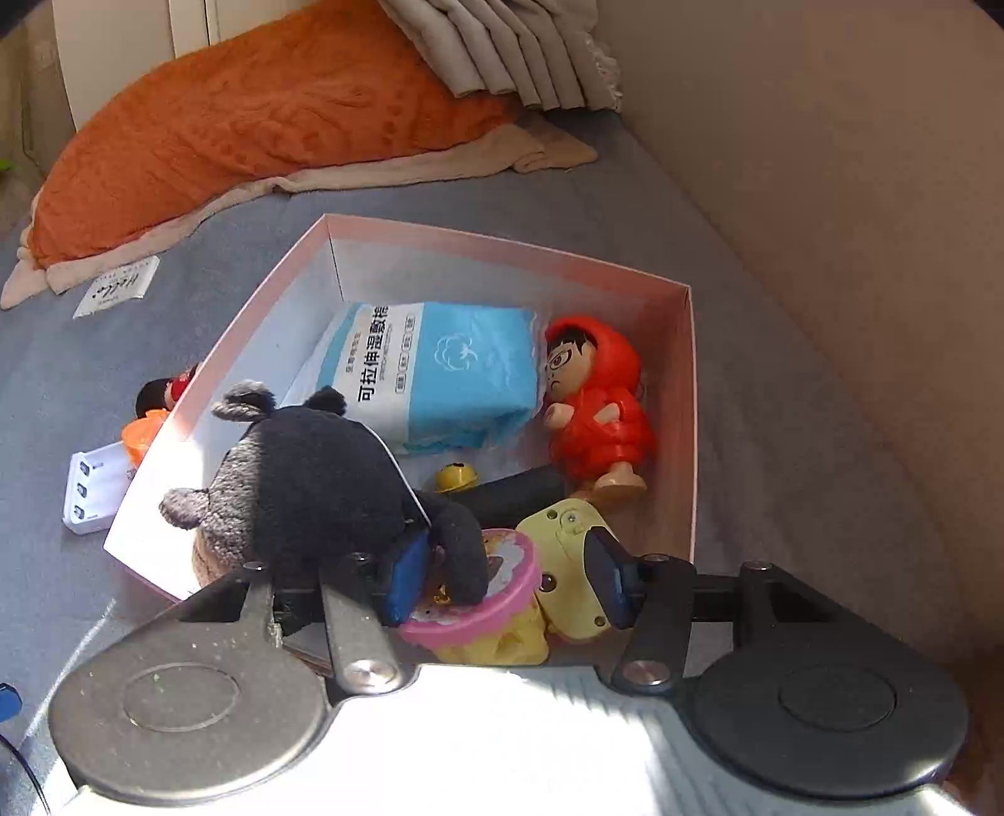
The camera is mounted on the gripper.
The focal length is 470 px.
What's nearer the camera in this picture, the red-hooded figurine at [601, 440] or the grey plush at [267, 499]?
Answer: The grey plush.
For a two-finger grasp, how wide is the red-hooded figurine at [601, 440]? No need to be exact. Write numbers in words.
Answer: Four centimetres.
